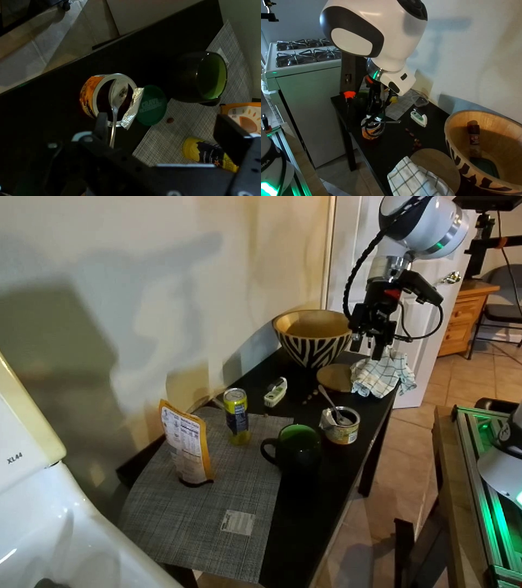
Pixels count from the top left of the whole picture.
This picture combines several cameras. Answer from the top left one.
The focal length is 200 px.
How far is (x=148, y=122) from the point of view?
431mm

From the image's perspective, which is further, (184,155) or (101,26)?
(101,26)

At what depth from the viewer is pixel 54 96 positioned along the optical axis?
32.9 centimetres

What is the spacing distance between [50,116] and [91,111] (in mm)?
73

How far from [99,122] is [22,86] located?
0.225 meters

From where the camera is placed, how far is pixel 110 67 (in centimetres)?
37.8

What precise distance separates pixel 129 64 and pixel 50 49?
77.1 centimetres

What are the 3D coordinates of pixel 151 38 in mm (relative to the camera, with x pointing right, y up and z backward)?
(44, 126, -422)

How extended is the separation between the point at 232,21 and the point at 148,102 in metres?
0.419

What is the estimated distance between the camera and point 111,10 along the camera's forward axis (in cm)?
115.7

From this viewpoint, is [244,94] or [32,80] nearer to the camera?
[32,80]

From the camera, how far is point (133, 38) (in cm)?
39.8

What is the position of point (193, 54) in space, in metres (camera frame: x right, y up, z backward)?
(0.118, 0.083, -0.382)

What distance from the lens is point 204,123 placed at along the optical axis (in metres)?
0.538

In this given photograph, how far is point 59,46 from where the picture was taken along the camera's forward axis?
3.428 ft

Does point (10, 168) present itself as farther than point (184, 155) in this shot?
No

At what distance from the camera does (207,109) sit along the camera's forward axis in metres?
0.540
